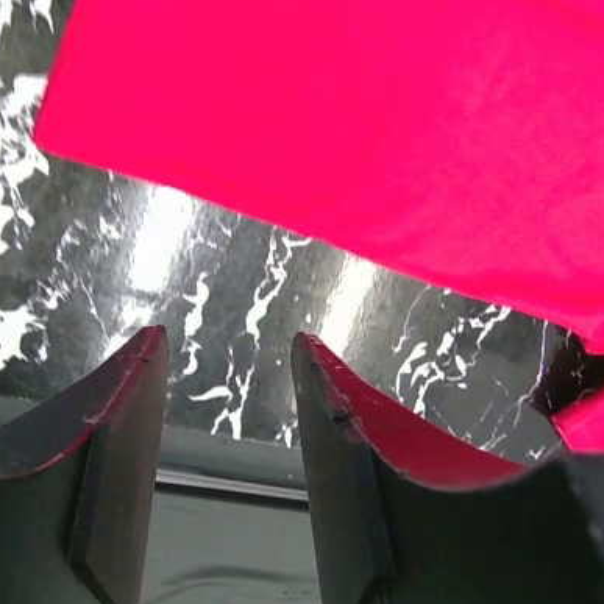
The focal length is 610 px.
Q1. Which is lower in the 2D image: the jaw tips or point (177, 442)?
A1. Point (177, 442)

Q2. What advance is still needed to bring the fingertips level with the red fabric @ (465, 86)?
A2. 19.2 centimetres

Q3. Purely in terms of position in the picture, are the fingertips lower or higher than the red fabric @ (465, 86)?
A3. Lower

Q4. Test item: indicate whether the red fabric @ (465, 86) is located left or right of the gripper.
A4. Right

